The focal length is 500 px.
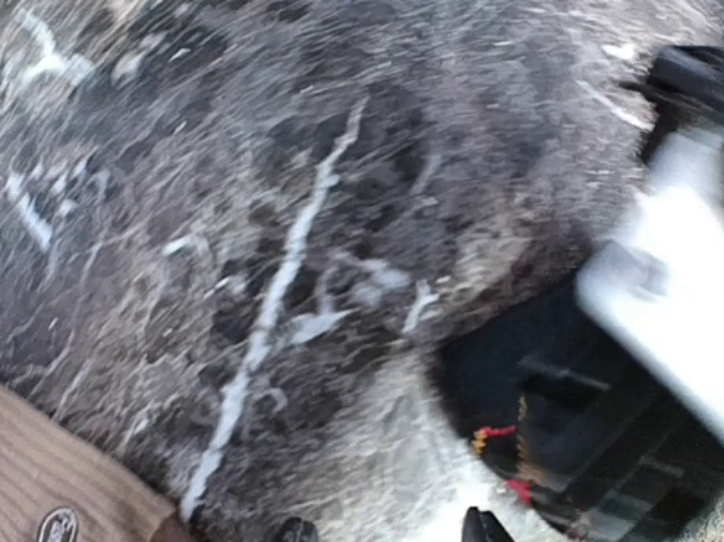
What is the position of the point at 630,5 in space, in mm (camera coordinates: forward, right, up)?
(213, 140, 140)

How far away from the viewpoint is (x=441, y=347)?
167mm

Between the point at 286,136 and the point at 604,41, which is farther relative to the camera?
the point at 604,41

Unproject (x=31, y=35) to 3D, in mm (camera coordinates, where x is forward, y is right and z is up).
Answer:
(181, -154, 108)

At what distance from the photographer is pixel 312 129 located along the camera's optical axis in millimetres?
181

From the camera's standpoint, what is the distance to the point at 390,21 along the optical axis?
0.195 metres

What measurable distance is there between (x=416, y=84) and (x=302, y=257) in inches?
3.25

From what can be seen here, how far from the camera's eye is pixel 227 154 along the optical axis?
0.577 ft

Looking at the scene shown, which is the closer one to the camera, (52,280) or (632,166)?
(52,280)

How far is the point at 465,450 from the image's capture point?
161mm

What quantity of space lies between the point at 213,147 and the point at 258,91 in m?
0.028

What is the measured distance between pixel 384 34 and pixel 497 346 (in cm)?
13.2

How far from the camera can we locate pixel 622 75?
0.201 meters

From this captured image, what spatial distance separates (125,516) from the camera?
14.3 cm

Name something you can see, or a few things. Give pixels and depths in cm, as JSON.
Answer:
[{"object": "tan sock", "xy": [10, 503], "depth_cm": 13.9}]

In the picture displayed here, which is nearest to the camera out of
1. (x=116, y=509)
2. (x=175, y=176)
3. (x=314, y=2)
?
(x=116, y=509)

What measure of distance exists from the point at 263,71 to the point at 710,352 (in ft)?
0.591

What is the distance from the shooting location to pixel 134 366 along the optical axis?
15.7cm
